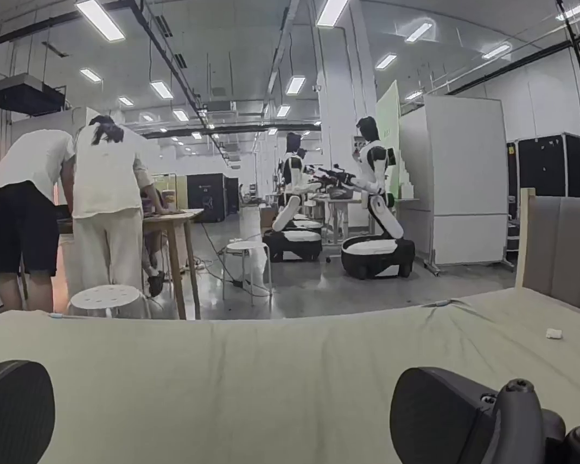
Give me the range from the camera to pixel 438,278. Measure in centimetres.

~283.2 cm

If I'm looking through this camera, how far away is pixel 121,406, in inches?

~17.9 in

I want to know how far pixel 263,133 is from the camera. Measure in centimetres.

~777.5 cm

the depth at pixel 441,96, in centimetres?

~279.1 cm

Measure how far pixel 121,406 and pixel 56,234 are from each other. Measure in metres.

~1.238 m

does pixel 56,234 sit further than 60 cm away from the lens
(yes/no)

Yes

